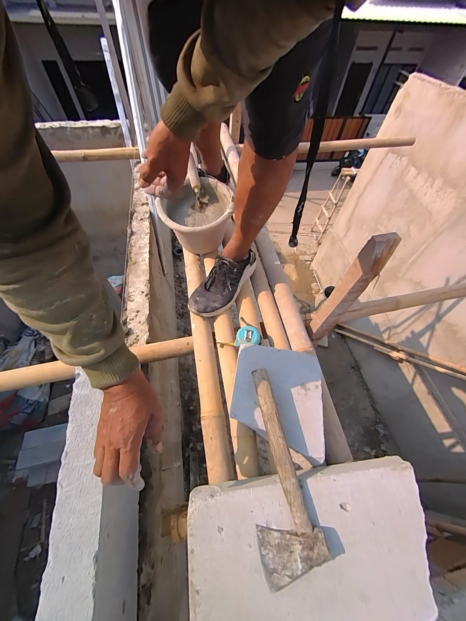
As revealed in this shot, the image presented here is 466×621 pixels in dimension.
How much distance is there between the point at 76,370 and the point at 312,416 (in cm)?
50.7

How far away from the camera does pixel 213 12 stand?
26.2 cm

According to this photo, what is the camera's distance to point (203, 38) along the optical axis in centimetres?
27.3

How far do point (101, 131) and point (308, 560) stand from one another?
231.5 cm

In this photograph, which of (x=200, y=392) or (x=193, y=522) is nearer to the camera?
(x=193, y=522)

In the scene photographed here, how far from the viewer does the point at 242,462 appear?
1.663 ft

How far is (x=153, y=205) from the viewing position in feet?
3.696

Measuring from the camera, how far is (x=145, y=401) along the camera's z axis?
342 millimetres

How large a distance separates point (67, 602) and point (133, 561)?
0.179m

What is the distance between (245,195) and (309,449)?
21.96 inches

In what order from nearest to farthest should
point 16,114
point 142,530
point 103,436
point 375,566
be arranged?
point 16,114 < point 103,436 < point 375,566 < point 142,530

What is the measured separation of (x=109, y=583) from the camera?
0.356 metres

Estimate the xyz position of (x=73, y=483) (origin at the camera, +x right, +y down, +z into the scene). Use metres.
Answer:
(-0.267, 0.289, 0.378)

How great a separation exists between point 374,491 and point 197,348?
47.8 cm

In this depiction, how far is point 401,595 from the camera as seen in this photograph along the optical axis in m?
0.361

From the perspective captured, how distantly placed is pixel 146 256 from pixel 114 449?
0.808 m

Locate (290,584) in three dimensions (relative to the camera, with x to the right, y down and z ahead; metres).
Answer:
(0.089, 0.424, 0.349)

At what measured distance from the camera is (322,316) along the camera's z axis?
2.118 ft

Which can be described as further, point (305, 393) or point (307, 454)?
point (305, 393)

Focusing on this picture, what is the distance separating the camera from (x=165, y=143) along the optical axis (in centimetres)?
35.4

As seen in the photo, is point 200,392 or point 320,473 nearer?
point 320,473

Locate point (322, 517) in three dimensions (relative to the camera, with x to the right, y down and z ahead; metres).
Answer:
(0.156, 0.362, 0.395)

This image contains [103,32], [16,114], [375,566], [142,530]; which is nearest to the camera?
[16,114]
